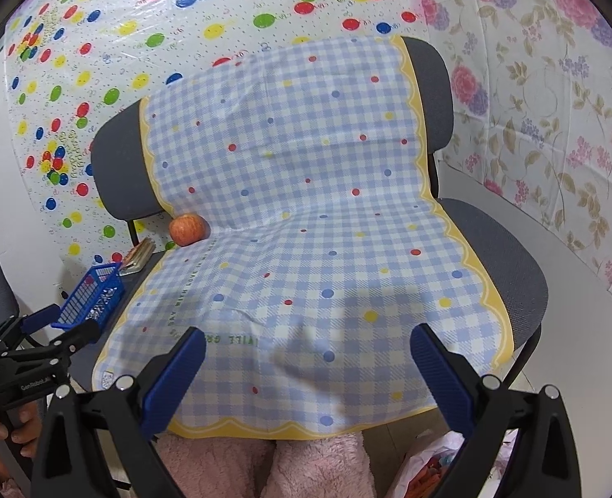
i need the depth for the red apple @ (x=188, y=228)
Answer: That's 49.4 cm.
I want to know how far the surface at (x=428, y=65) is from the camera.
Answer: Its depth is about 36.7 cm.
How far off is the red apple @ (x=188, y=228) from the blue-and-white checked cloth @ (x=308, y=245)?
Answer: Around 27.1 cm.
Camera-to-grey office chair @ (x=502, y=249) range?
Answer: Close to 29.3 cm.
